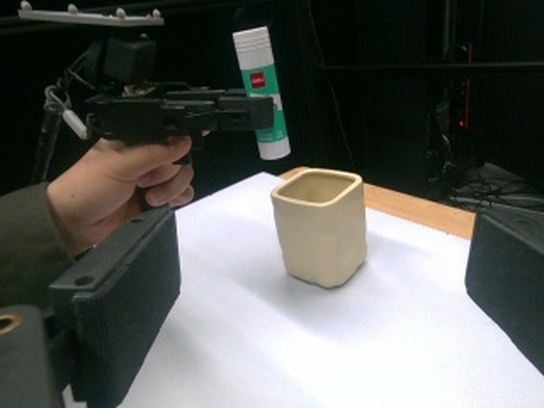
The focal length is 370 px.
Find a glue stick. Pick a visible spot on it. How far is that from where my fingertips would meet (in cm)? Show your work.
Where the fingertips would meet: pixel (311, 225), depth ≈ 11.2 cm
Glue stick: pixel (254, 46), depth ≈ 26.5 cm
Ahead = object depth - fingertip depth = 26.5 - 11.2 = 15.3 cm
Right of the fingertips ≈ -2.9 cm
Down from the fingertips ≈ -11.9 cm
Straight-line distance = √(ahead² + right² + down²) = √(15.3² + (-2.9)² + (-11.9)²) = 19.6 cm
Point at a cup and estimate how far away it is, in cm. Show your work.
Location: (318, 184)
Opposite edges: (315, 168), (324, 285)
Span in the image = √((324 - 315)² + (285 - 168)²) = 117 px
Real span ≈ 13.4 cm
Depth = focal length · real span / span in the image = 370 · 13.4 / 117 = 42.4 cm
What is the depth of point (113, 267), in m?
0.071
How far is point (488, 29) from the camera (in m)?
1.826
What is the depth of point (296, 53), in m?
1.375
